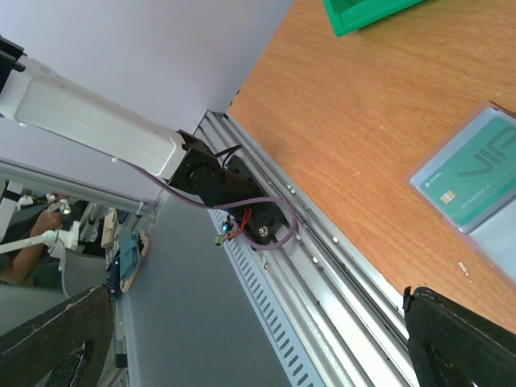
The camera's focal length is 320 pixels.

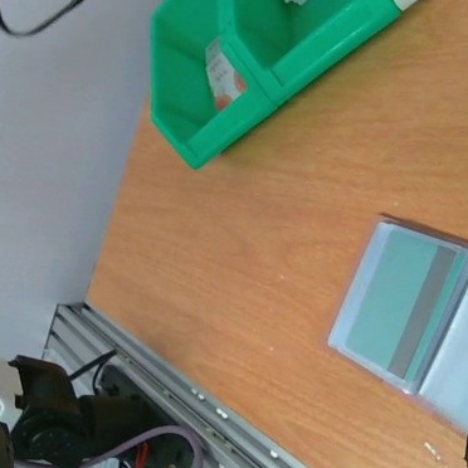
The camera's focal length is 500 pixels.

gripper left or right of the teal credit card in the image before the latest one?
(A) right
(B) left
B
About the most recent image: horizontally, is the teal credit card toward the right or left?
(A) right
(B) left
A
